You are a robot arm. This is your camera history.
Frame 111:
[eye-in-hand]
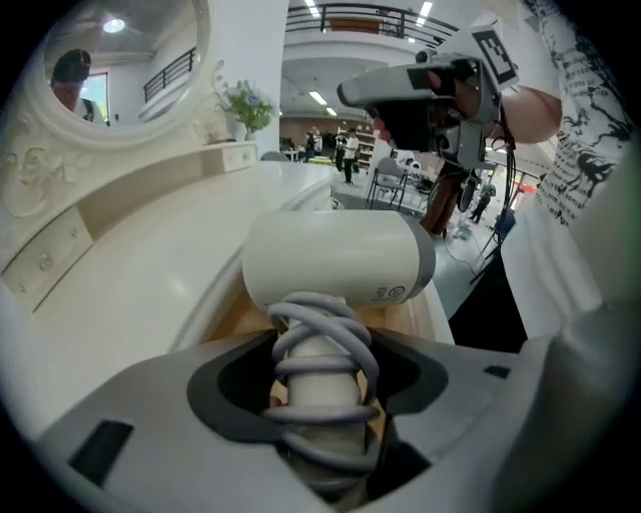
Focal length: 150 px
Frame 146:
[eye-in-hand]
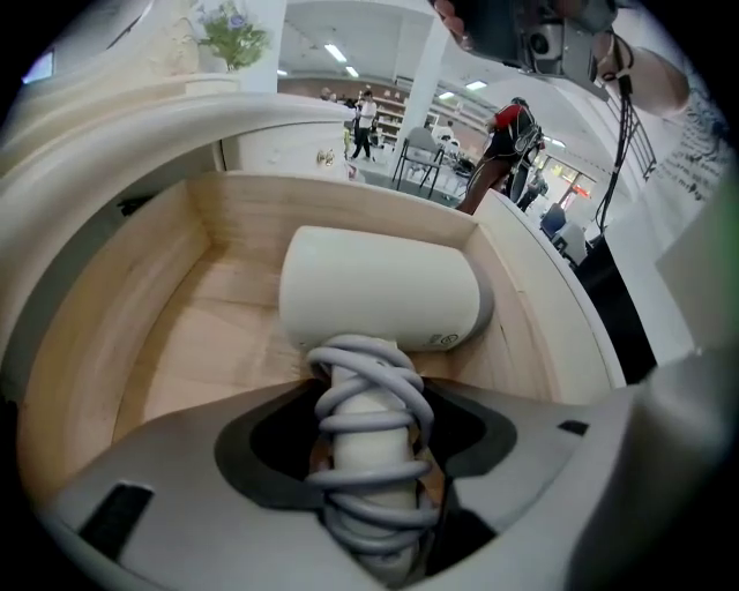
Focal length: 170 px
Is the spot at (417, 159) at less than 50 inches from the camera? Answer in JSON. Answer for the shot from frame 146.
{"estimate": false}
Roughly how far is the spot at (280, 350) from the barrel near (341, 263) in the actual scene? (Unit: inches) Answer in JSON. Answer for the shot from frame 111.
{"estimate_in": 2.1}
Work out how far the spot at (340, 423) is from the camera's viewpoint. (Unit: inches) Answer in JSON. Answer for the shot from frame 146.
{"estimate_in": 2.4}
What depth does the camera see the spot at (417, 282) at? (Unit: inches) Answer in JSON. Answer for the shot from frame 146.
{"estimate_in": 3.2}
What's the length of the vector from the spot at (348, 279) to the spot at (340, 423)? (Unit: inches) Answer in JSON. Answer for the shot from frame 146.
{"estimate_in": 2.4}
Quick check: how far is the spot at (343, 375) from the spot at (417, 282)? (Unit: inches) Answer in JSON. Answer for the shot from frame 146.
{"estimate_in": 2.2}
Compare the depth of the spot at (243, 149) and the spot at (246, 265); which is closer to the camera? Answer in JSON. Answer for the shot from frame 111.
{"estimate": "spot at (246, 265)"}
